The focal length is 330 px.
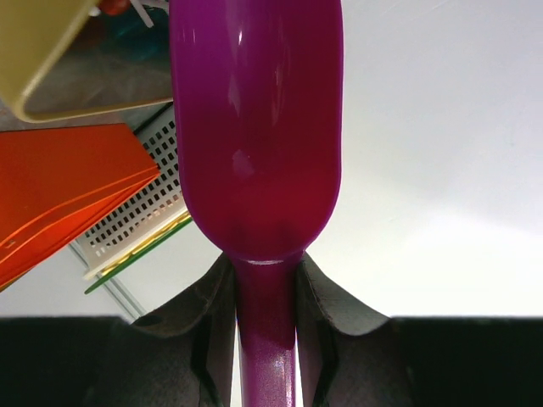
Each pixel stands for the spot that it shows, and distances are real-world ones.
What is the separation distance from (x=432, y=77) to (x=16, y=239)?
20.61 inches

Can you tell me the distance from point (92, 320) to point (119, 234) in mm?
397

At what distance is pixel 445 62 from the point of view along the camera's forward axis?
0.468 meters

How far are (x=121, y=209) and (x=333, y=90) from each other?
34.9 centimetres

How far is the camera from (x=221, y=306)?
85 mm

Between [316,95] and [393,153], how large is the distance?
1.554ft

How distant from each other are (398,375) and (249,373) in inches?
4.11

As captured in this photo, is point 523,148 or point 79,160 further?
point 523,148

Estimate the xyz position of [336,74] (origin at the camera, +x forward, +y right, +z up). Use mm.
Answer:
(110, 22, 43)

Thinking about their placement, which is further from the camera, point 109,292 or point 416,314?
point 109,292

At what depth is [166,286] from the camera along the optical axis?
81.8 centimetres

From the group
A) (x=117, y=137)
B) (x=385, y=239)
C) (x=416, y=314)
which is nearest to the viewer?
(x=117, y=137)

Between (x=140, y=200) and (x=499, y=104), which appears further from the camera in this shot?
(x=499, y=104)

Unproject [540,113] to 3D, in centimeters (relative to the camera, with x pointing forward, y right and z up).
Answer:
(46.3, 38.2, 12.9)

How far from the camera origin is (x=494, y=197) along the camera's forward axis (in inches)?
20.75

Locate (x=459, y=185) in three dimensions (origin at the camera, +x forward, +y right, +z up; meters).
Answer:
(0.534, 0.307, 0.031)

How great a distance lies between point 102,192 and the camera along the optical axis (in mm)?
237

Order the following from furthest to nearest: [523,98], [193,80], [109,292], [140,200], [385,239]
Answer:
1. [109,292]
2. [385,239]
3. [523,98]
4. [140,200]
5. [193,80]

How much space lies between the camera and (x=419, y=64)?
477 mm

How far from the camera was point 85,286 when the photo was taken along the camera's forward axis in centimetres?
80.2

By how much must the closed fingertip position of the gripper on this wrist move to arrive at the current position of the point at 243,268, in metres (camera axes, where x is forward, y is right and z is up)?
(-0.033, -0.008, -0.002)

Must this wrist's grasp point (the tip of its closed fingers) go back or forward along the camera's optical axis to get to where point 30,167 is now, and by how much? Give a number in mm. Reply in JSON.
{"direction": "forward", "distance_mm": 44}

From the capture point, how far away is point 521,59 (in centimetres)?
44.4

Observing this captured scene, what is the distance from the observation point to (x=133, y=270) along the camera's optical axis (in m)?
0.824

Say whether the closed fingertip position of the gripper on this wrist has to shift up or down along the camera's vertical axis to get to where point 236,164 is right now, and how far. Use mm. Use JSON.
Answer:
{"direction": "up", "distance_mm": 34}

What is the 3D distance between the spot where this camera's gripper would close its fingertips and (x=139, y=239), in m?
0.272

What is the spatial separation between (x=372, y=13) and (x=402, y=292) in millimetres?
491
